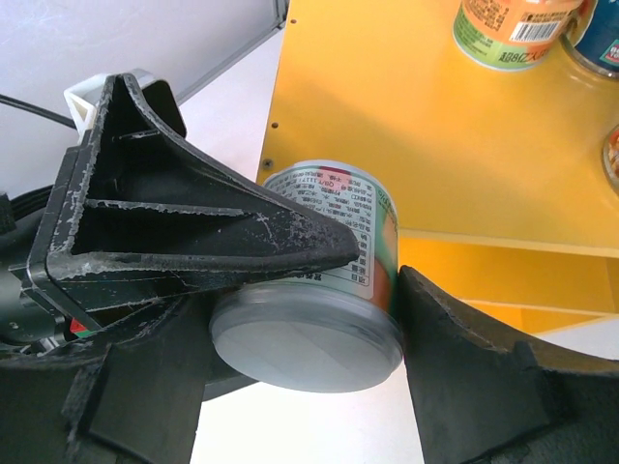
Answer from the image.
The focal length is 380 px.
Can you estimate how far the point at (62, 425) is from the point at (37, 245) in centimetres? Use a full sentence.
The actual distance between the point at (37, 245) and the point at (62, 425) is close to 6.4 cm.
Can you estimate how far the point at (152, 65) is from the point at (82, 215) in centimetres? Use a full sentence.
The actual distance between the point at (82, 215) and the point at (152, 65) is close to 67.3 cm.
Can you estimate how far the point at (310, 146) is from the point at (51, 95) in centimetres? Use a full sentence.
The actual distance between the point at (51, 95) and the point at (310, 146) is close to 53.3 cm.
